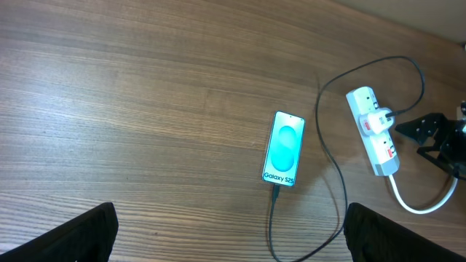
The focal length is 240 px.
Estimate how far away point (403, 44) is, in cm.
62.6
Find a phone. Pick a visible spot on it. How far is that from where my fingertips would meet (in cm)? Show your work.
Where the fingertips would meet: at (231, 215), depth ≈ 9.5 cm
Phone: at (284, 149), depth ≈ 48.2 cm
Ahead = object depth - fingertip depth = 48.2 - 9.5 = 38.7 cm
Right of the fingertips ≈ 10.5 cm
Down from the fingertips ≈ 0.3 cm
Total distance = √(ahead² + right² + down²) = √(38.7² + 10.5² + 0.3²) = 40.1 cm
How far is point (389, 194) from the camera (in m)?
0.548
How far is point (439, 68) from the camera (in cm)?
65.2
